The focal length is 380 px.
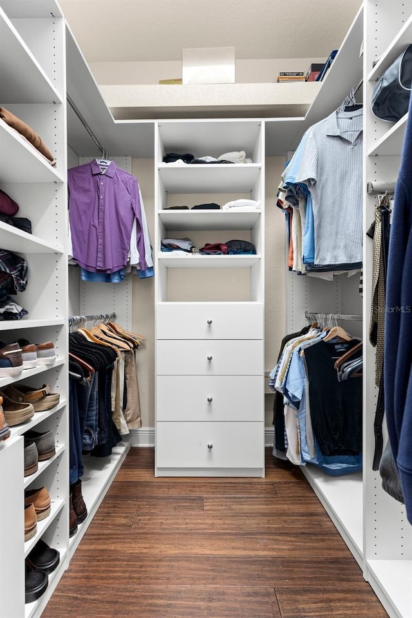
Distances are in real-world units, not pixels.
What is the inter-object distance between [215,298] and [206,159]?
93 cm

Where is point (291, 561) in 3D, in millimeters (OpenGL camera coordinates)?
(333, -978, -1474)

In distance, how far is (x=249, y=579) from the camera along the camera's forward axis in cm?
138

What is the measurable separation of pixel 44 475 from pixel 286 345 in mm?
1425

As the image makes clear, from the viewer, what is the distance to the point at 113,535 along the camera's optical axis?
1643 millimetres

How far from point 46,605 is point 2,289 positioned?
3.47 feet

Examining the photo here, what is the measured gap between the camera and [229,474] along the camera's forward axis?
2238mm

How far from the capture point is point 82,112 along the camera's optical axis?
212 centimetres

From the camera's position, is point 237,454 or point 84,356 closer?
point 84,356

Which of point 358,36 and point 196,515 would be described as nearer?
point 358,36

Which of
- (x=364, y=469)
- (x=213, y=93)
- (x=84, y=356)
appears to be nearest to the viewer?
(x=364, y=469)

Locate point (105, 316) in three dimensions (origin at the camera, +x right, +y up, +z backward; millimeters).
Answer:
(-690, -51, -2605)

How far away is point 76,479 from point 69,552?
26 cm

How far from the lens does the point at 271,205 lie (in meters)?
2.72

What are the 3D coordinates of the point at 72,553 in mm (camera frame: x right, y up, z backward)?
(-526, -965, -1499)

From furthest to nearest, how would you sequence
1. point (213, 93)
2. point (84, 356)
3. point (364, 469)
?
point (213, 93) > point (84, 356) > point (364, 469)

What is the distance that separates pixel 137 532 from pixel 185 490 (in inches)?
17.5

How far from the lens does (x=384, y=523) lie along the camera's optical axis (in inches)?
52.9

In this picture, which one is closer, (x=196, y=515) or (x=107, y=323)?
(x=196, y=515)

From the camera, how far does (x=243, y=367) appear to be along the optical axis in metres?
2.24

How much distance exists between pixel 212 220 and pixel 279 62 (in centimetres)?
129

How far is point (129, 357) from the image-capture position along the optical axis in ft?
8.12

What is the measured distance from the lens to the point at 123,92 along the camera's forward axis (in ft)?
7.16
